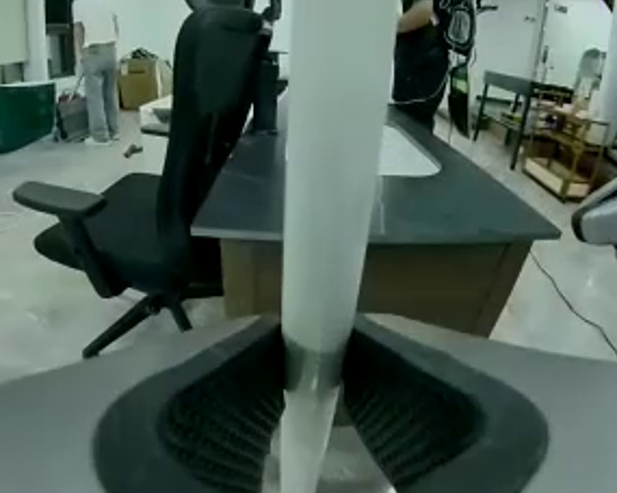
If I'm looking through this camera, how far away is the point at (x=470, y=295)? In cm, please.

51.6 cm

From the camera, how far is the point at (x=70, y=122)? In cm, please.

259.1 cm

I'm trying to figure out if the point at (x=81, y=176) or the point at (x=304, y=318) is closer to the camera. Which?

The point at (x=304, y=318)

